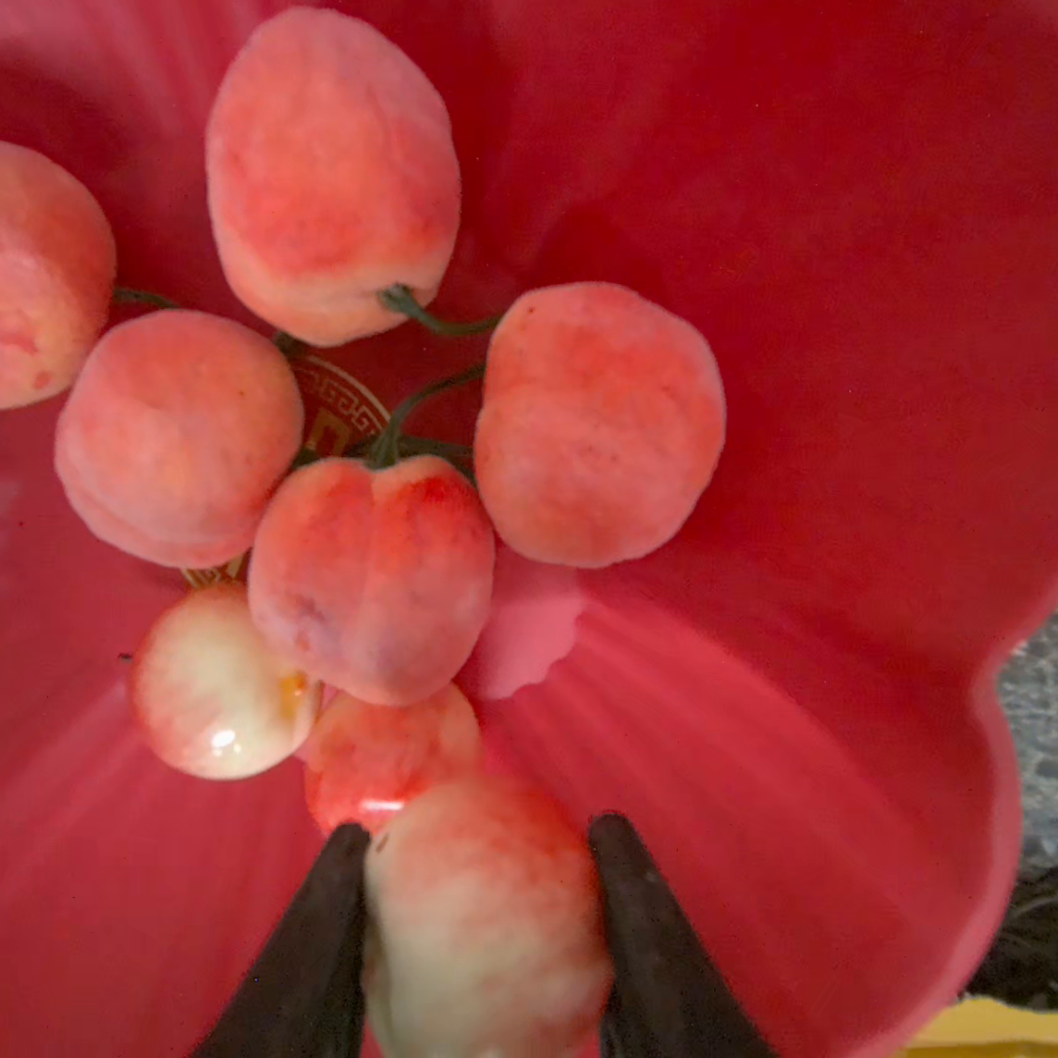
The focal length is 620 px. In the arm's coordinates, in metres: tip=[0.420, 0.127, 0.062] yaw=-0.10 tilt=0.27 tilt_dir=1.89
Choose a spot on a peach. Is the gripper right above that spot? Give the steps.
Peach: pixel (479, 917)
Spot straight below the gripper: (484, 855)
Offset right in the picture ~ 0.002 m
Offset up in the picture ~ 0.011 m (measured in the arm's xy plane; from this camera angle, the point appears below the landing spot)
Picture right, in the arm's axes = (cos(yaw), sin(yaw)) = (cos(-0.10), sin(-0.10)) = (0.995, -0.100)
Picture up, in the arm's axes = (-sin(yaw), cos(yaw)) = (0.100, 0.995)
Move = offset right * picture right + offset up * picture up = 0.002 * (0.995, -0.100) + 0.011 * (0.100, 0.995) = (0.003, 0.011) m
New position = tip + move = (0.420, 0.127) + (0.003, 0.011) = (0.423, 0.138) m
Length of the move = sqrt(0.003**2 + 0.011**2) = 0.011 m
Lined up (within 0.02 m)? 0.011 < 0.02, so yes
